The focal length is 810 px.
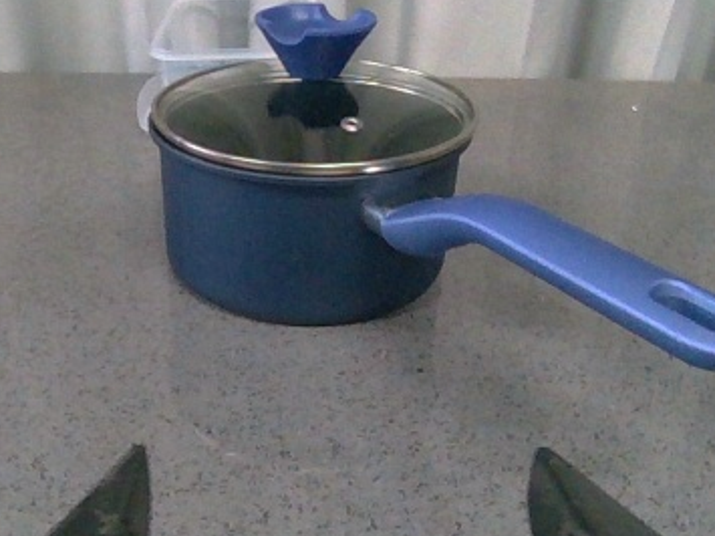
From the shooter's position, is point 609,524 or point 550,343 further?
point 550,343

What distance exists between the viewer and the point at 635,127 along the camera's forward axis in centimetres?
70.1

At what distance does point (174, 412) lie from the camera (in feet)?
1.120

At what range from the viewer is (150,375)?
36.3 cm

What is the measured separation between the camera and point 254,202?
1.220ft

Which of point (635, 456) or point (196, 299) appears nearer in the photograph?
point (635, 456)

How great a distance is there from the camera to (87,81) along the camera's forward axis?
749mm

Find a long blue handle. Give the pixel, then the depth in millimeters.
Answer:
(581, 277), 277 millimeters

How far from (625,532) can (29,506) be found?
0.855 ft

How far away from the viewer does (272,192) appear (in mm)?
367

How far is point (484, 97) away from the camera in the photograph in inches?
29.74

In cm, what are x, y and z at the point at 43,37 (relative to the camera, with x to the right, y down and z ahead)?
(-31.7, -23.4, 78.1)

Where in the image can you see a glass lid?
[313,115]

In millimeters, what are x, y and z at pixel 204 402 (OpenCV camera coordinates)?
(-68, 59, 350)

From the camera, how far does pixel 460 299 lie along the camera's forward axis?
0.440m

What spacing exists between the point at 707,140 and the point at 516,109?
6.01 inches

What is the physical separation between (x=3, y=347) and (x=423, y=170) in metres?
0.220

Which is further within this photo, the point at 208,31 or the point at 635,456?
the point at 208,31

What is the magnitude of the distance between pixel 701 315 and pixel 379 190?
15.6cm
